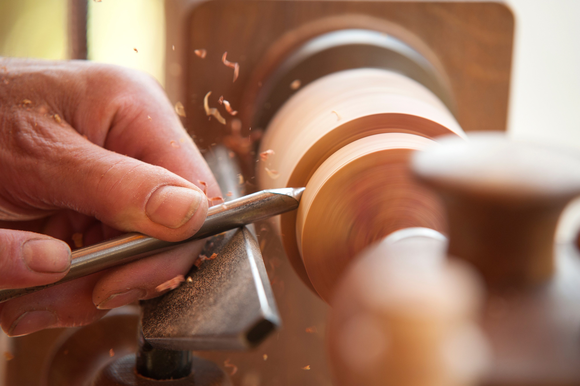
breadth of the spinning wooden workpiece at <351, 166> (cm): 6
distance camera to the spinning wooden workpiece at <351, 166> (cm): 15
